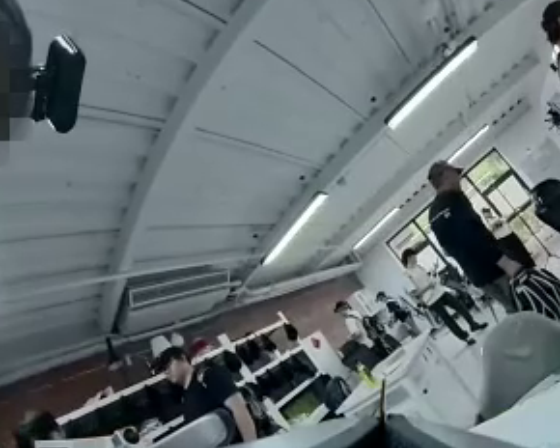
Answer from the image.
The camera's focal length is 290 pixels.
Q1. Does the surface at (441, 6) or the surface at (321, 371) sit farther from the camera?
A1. the surface at (321, 371)

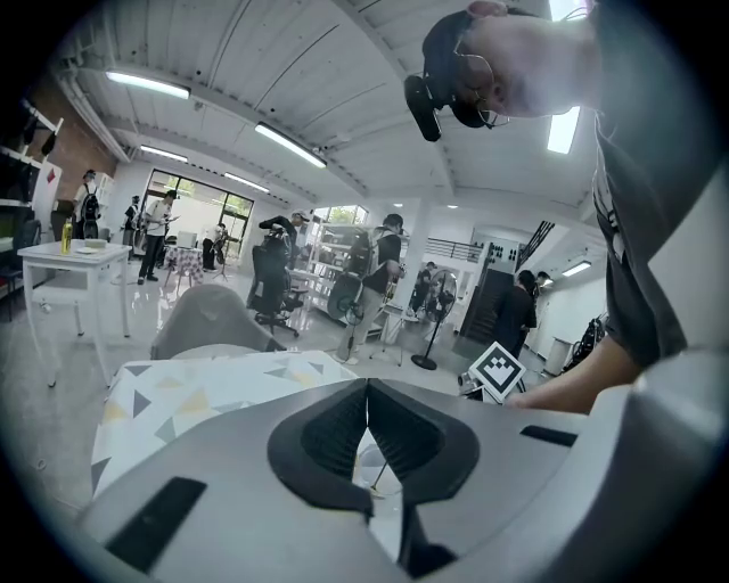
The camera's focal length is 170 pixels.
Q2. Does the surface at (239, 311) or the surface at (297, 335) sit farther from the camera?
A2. the surface at (297, 335)

